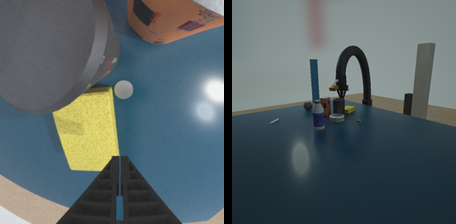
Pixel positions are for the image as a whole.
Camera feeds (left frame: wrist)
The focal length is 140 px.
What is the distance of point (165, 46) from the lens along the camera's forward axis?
0.137 meters

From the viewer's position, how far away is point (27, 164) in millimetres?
233

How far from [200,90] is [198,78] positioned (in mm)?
16

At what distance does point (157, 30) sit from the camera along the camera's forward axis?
0.265 ft

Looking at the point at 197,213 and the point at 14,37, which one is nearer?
the point at 14,37

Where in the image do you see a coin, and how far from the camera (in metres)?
[123,89], 0.159 metres

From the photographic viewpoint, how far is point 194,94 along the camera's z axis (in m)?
0.153

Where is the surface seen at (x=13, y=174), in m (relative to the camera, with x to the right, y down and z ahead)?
(-0.242, 0.151, 0.257)

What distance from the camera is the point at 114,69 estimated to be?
0.154 meters

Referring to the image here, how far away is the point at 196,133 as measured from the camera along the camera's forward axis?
0.172 m

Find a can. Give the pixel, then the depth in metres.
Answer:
(49, 51), 0.048 metres

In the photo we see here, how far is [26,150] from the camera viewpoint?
0.217 meters

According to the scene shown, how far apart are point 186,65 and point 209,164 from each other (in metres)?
0.179

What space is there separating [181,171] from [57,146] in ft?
0.682

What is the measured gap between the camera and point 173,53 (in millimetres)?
139

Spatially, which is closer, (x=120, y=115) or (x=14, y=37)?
(x=14, y=37)

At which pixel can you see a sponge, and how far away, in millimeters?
(88, 129), 145 millimeters

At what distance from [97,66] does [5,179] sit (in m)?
2.903

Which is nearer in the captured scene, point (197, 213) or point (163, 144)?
point (163, 144)

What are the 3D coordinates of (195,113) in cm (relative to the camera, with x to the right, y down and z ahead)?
(11.0, 0.3, 16.2)
